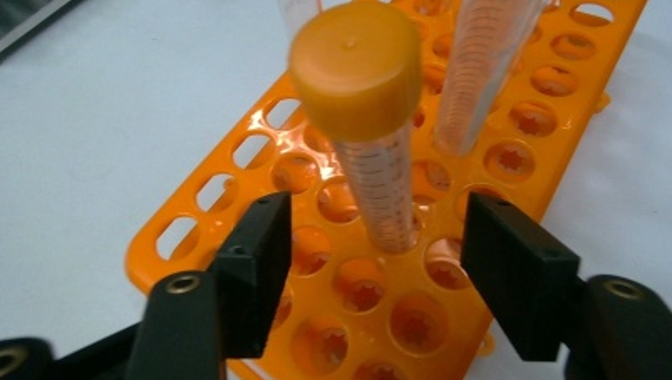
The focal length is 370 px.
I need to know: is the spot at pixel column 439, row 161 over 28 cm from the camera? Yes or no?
no
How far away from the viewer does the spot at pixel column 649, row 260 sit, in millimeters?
approximately 155 mm
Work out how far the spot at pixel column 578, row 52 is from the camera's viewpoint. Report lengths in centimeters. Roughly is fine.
approximately 15 cm
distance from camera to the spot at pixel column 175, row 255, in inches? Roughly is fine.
approximately 5 in
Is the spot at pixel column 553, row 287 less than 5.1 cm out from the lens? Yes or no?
no
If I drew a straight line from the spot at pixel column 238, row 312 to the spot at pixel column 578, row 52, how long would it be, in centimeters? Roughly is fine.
approximately 17 cm
